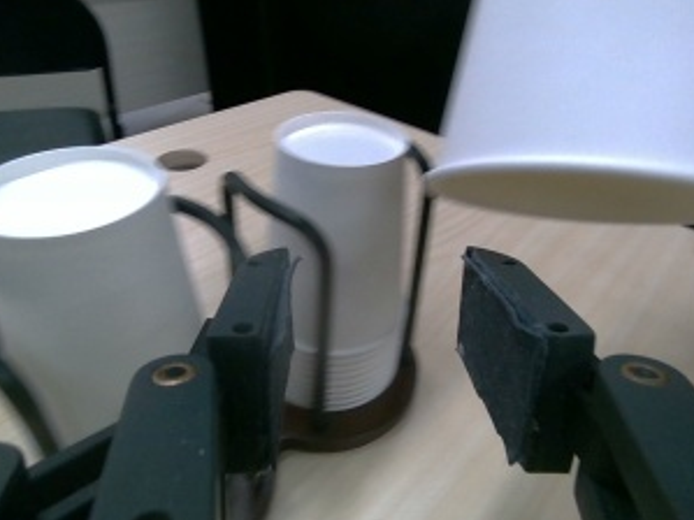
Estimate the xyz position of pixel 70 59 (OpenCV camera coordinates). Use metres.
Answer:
(-0.473, -0.344, 0.837)

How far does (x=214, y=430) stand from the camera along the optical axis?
60mm

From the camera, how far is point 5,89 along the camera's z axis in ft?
4.432

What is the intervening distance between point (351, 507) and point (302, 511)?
0.073 feet

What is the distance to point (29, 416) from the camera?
12.6cm

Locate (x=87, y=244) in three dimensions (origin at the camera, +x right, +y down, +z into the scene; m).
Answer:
(-0.068, -0.004, 0.129)

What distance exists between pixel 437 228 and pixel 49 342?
12.76 inches

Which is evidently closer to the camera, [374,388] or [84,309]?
[84,309]

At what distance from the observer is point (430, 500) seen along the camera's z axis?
234mm

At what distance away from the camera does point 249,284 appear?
0.088 metres

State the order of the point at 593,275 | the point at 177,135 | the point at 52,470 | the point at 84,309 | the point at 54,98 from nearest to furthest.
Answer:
1. the point at 52,470
2. the point at 84,309
3. the point at 593,275
4. the point at 177,135
5. the point at 54,98

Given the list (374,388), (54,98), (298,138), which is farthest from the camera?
(54,98)

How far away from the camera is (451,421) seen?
0.269 m

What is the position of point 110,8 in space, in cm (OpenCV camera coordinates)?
(-76.1, -80.9, 157.5)

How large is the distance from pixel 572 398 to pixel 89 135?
1163 mm

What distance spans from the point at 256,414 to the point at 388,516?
0.179 m

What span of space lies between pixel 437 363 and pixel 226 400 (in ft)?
0.790

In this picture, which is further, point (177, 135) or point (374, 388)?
point (177, 135)

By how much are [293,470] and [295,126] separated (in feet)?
0.523

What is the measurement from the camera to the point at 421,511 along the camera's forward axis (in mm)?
229

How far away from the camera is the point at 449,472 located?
0.806 ft

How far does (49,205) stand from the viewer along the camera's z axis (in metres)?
0.139

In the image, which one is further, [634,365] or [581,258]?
[581,258]
